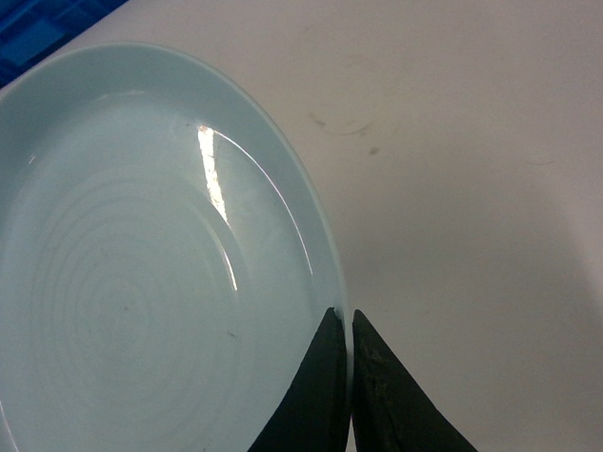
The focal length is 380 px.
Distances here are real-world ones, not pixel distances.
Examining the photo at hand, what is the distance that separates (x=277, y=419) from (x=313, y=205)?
5.8 centimetres

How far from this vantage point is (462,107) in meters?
0.238

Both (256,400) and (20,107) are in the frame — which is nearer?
(256,400)

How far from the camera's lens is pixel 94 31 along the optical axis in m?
0.476

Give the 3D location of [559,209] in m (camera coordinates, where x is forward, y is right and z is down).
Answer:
(0.198, 0.137, -0.009)

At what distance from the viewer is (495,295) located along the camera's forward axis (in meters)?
0.201

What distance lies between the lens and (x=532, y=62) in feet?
0.742

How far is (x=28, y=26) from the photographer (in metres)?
0.486

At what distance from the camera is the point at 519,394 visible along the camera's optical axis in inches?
7.28

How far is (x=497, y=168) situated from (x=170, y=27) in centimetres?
36.0

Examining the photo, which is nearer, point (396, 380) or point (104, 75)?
point (396, 380)

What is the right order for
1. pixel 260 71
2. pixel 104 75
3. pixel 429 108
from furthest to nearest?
pixel 260 71, pixel 429 108, pixel 104 75

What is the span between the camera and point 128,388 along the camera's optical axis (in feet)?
0.420

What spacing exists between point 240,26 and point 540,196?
0.958 ft

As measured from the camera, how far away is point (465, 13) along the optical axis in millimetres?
255

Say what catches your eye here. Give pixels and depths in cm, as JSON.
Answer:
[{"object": "blue tray", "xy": [31, 37], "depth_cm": 49.6}]

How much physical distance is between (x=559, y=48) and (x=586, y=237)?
115mm

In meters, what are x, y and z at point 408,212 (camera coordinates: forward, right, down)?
(0.235, 0.066, -0.008)
